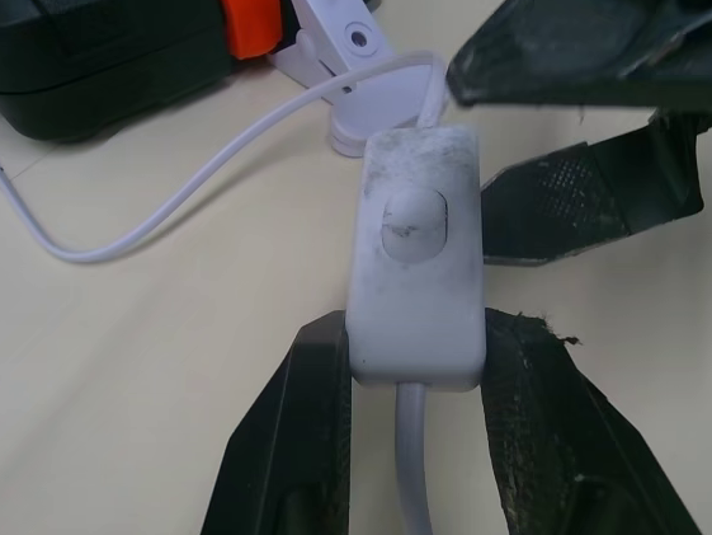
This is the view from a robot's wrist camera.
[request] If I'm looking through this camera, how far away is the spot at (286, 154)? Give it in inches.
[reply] The depth is 10.1 inches.
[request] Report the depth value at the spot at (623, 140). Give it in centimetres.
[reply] I'd say 12.9 centimetres.
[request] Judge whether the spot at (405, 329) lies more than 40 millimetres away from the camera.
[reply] Yes.
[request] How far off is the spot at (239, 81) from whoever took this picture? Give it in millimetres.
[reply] About 288 millimetres from the camera.
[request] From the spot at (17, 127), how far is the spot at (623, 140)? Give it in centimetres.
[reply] My estimate is 25.9 centimetres.
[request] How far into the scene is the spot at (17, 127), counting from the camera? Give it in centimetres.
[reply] Around 24.1 centimetres.
